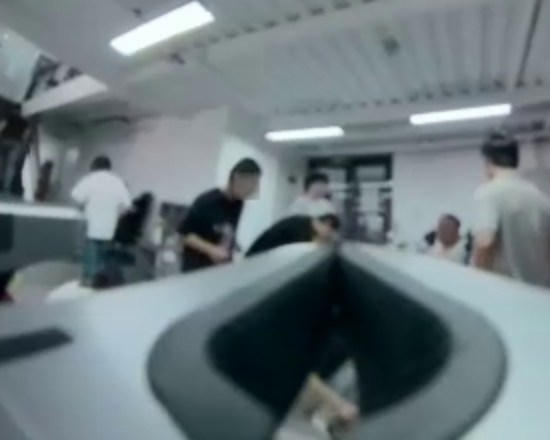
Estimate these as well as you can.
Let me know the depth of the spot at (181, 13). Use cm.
177.3 cm.

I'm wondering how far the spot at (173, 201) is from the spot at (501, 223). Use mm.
4297 mm.

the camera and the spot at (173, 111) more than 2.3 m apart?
Yep.

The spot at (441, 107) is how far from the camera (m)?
3.257 m.

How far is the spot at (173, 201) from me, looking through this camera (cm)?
457.8 cm.

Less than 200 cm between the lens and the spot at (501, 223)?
Yep.

